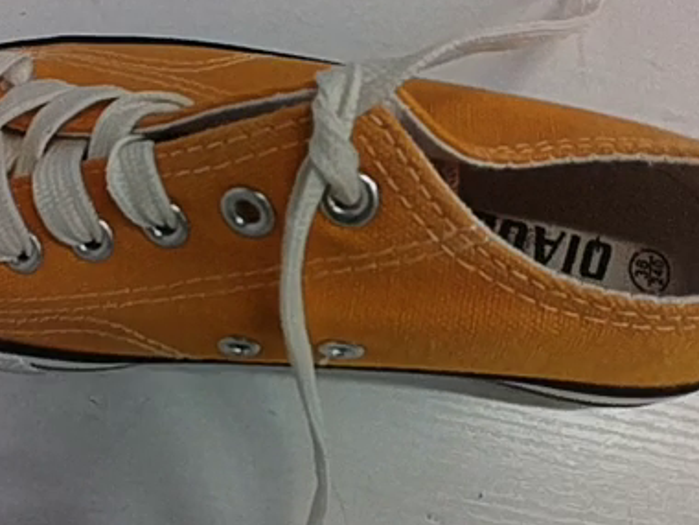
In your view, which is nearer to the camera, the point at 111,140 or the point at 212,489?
the point at 111,140

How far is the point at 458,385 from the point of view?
15.3 centimetres

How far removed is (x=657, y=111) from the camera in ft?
0.565

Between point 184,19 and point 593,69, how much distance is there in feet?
0.408

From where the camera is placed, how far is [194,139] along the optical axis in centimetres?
9.9

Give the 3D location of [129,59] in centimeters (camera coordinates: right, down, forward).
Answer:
(-5.1, -4.8, 13.6)

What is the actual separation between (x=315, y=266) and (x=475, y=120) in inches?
1.72

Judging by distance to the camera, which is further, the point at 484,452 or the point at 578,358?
the point at 484,452

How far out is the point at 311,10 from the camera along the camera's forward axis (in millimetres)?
178

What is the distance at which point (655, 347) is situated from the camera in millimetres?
103

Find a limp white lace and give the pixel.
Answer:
(308, 411)

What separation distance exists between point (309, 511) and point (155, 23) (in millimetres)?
147

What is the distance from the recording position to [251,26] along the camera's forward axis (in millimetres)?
176

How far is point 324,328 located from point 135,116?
0.051 metres

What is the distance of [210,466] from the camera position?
0.148m

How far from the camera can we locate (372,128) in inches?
3.57

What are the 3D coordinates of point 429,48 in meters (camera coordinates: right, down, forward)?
(0.023, -0.060, 0.168)

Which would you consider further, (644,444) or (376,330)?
(644,444)
